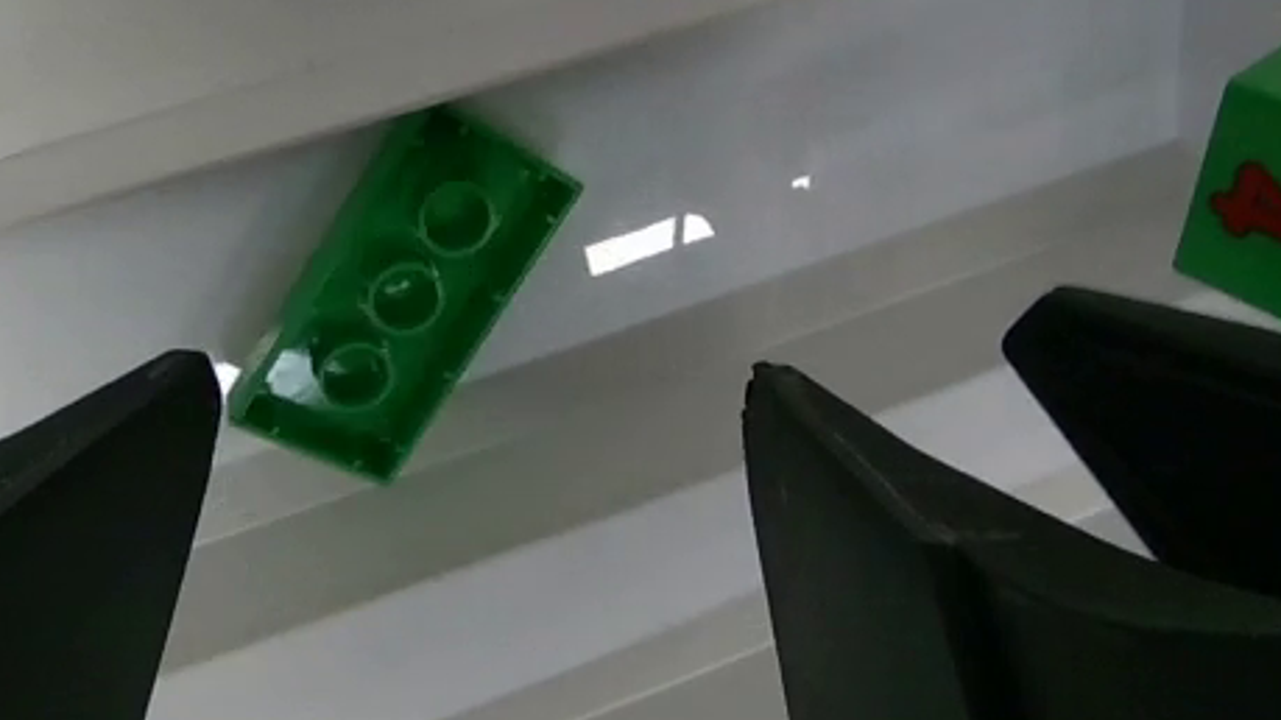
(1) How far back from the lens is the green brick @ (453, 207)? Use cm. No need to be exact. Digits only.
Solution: 18
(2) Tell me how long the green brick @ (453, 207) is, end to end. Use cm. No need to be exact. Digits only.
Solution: 6
